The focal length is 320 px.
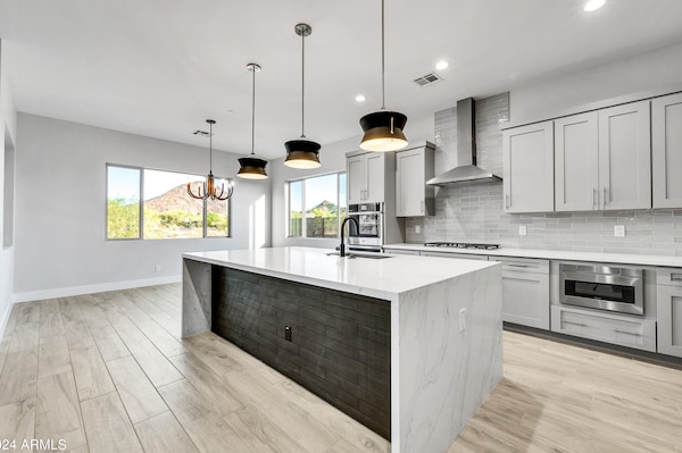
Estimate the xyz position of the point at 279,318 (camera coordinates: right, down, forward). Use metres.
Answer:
(-0.47, 0.70, 2.42)

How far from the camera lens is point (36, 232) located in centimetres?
485

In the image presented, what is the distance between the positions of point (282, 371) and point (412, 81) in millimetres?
3280

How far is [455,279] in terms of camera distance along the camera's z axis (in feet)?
5.42

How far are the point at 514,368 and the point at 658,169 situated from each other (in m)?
2.16

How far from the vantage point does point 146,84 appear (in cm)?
376

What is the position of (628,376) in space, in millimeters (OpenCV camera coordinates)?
(2145, 1121, 2306)

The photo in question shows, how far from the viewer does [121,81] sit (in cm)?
368

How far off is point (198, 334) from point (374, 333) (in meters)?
2.33

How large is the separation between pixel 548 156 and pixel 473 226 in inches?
49.8

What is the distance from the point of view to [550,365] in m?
2.51

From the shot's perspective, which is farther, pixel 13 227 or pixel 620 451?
pixel 13 227

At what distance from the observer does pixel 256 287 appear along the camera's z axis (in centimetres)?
267

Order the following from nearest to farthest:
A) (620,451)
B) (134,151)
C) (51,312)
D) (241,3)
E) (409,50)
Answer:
(620,451)
(241,3)
(409,50)
(51,312)
(134,151)

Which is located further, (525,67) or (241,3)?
(525,67)

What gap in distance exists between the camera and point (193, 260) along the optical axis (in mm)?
3176

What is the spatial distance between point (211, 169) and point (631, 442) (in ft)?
23.1

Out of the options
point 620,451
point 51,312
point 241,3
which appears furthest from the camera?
point 51,312

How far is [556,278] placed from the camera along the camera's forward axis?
299cm

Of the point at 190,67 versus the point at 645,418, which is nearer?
the point at 645,418

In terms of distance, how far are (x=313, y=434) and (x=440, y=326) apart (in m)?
0.91

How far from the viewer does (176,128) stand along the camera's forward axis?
5469 millimetres

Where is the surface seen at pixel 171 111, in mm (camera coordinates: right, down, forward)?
(-2468, -1669, 4647)
